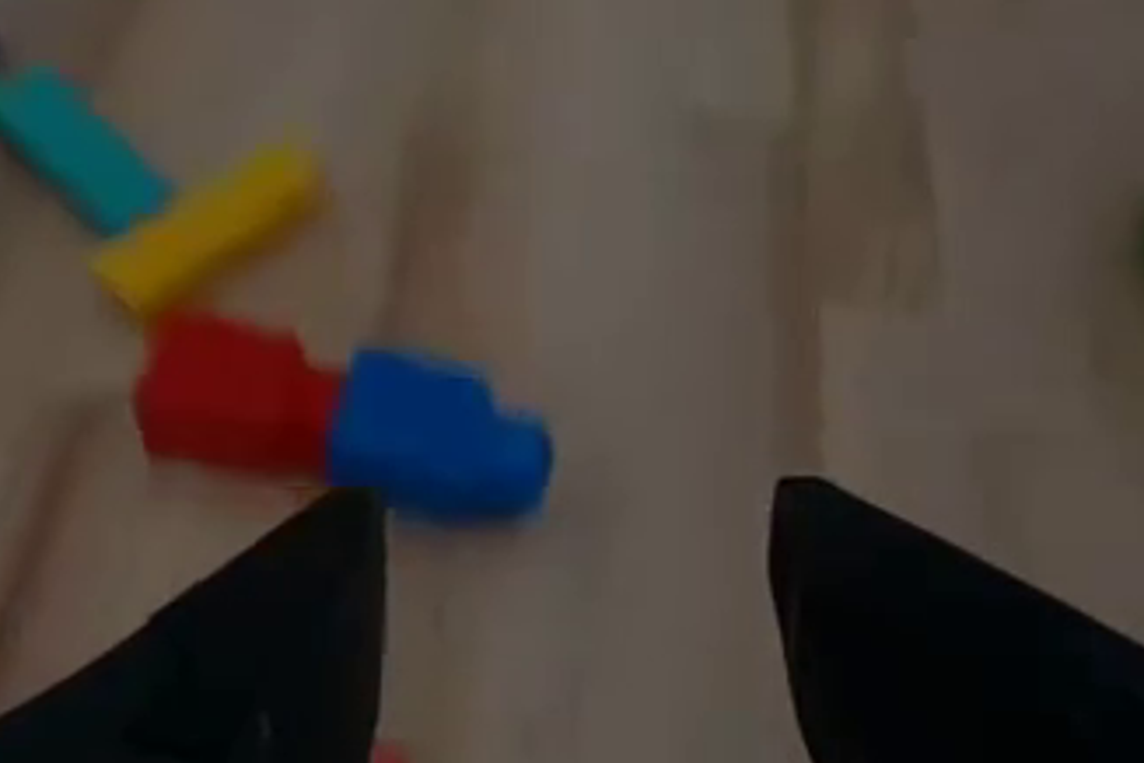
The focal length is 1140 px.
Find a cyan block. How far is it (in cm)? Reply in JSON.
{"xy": [47, 124], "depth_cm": 36.0}
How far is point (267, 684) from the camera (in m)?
0.067
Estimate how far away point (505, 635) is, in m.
0.301
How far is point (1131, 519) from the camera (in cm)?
34.3
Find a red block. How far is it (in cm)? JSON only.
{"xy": [236, 390], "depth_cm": 29.6}
